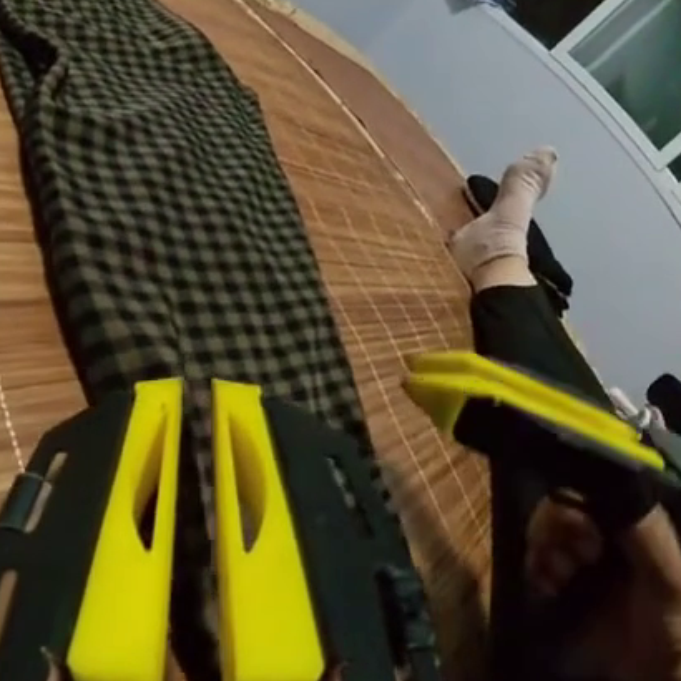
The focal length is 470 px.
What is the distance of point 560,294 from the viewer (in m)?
1.181

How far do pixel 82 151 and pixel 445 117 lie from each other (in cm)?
231.9

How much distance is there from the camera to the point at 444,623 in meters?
0.286

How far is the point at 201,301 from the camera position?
24.8 centimetres

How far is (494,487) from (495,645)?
154mm

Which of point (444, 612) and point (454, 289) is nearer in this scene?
point (444, 612)

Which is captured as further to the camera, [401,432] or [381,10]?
[381,10]

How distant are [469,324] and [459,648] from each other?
41.6 cm

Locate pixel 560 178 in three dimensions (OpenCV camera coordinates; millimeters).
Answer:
(1010, -715, 2003)

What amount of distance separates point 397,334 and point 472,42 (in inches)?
92.78

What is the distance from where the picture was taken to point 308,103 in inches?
26.90

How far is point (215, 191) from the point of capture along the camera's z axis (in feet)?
1.020

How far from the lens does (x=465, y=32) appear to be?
215.5 cm

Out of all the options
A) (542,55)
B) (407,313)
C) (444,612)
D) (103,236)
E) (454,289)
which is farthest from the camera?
(542,55)

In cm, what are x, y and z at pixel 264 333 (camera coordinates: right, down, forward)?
(-4.4, -0.5, 27.4)

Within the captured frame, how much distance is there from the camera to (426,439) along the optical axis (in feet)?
1.263

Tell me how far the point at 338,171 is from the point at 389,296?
0.201 metres

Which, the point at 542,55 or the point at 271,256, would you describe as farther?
the point at 542,55

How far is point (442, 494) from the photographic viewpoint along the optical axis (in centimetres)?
36.3

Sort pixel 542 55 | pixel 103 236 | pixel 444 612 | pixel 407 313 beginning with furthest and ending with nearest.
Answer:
pixel 542 55 → pixel 407 313 → pixel 444 612 → pixel 103 236

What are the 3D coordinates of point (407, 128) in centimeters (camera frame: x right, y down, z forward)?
(20.1, -55.3, 121.0)

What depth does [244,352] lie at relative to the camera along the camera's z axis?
0.252 meters

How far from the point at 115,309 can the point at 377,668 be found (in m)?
0.178
